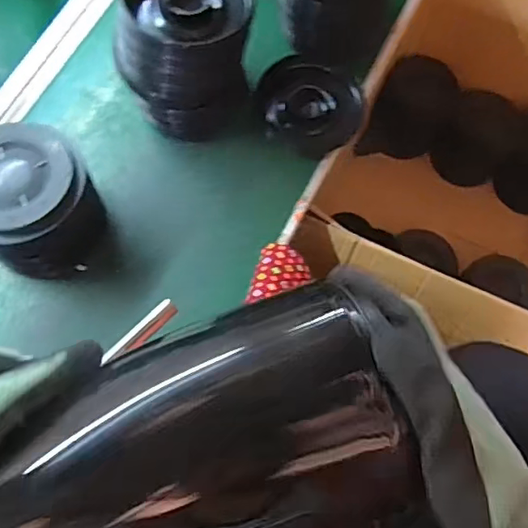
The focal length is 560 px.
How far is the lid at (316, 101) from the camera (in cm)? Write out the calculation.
Endpoints: (258, 82), (357, 131)
Actual size ~ 12.7 cm
Size in the image = sqrt((357 - 258)**2 + (131 - 82)**2) = 110 px
Distance = focal length * actual size / size in the image = 560 * 12.7 / 110 = 64.7 cm
